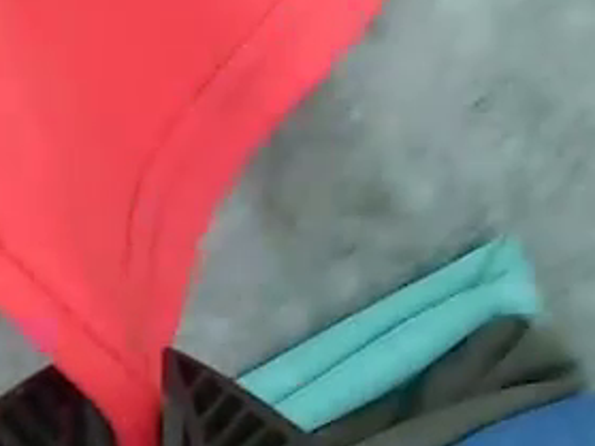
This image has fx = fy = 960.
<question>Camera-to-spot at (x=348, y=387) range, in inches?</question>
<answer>~9.0 inches</answer>
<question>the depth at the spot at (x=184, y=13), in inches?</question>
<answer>~7.2 inches</answer>
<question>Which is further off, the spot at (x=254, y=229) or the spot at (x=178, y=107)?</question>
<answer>the spot at (x=254, y=229)</answer>
